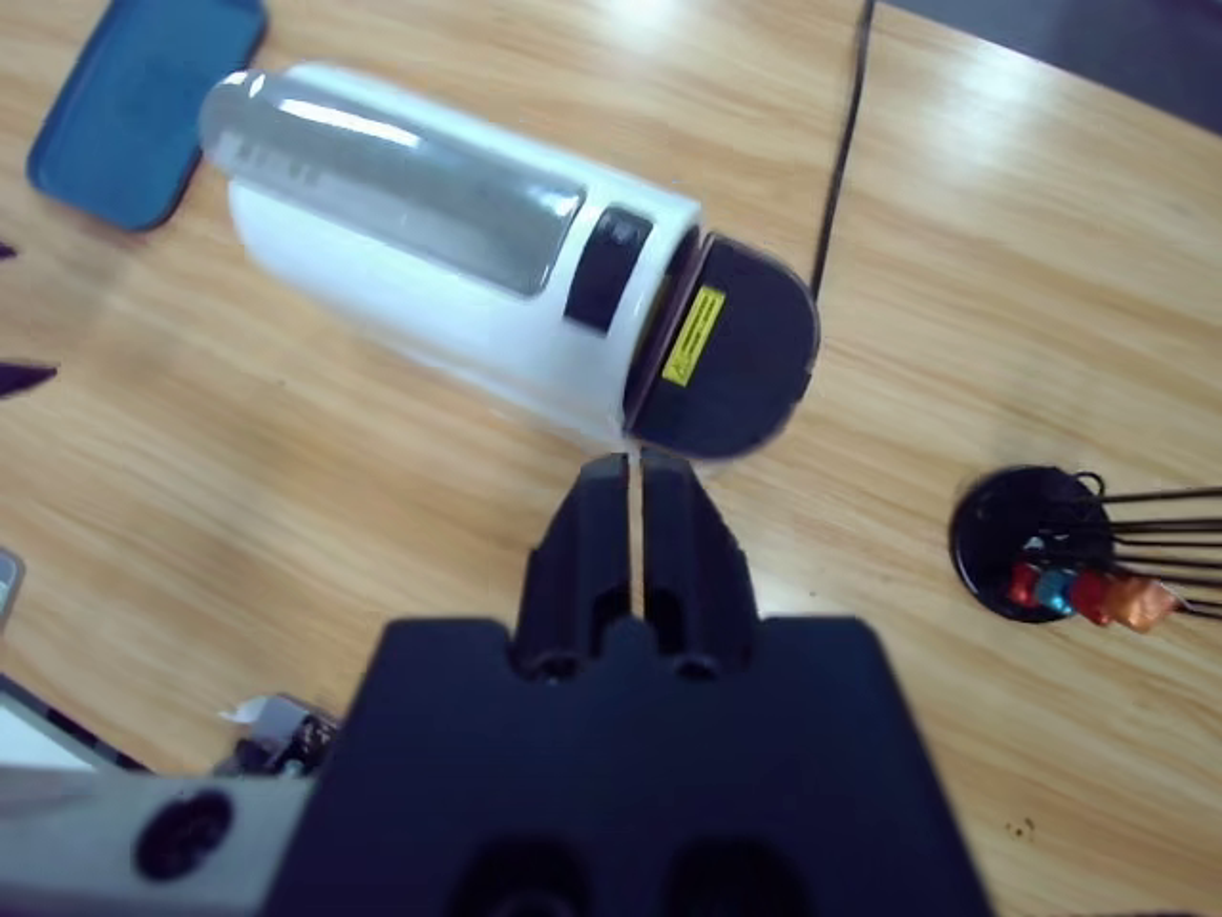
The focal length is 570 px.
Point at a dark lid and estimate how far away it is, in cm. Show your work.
Pixel: (728, 371)
Edges: (664, 328), (801, 396)
Apparent size = √((801 - 664)² + (396 - 328)²) = 153 px
True size ≈ 7.2 cm
Depth = focal length × true size / apparent size = 570 × 7.2 / 153 = 26.8 cm
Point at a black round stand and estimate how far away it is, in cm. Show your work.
Pixel: (1012, 507)
Edges: (978, 598), (1080, 479)
Apparent size = √((1080 - 978)² + (598 - 479)²) = 157 px
True size ≈ 11.2 cm
Depth = focal length × true size / apparent size = 570 × 11.2 / 157 = 40.7 cm
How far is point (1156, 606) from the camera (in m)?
0.273
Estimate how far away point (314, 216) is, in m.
0.235
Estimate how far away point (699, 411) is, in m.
0.267
